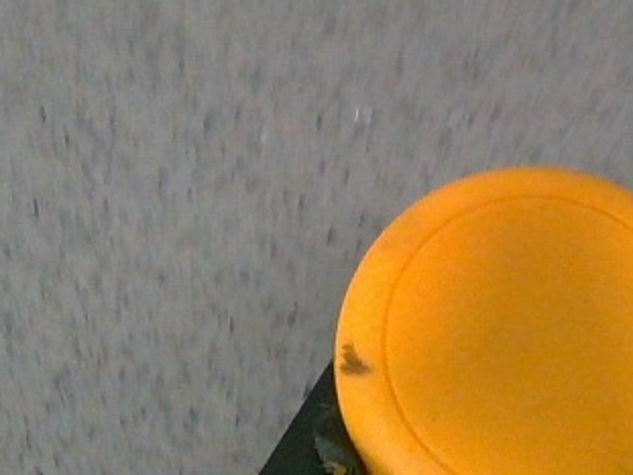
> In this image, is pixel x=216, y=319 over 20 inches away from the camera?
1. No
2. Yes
1
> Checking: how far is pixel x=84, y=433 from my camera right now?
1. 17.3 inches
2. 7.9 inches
2
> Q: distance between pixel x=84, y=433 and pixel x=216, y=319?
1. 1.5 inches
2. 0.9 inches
1
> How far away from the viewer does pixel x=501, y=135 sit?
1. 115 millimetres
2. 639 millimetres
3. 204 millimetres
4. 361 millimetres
3
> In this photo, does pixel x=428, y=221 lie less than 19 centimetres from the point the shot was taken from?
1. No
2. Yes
2
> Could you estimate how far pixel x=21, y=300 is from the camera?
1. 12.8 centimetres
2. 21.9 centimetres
2
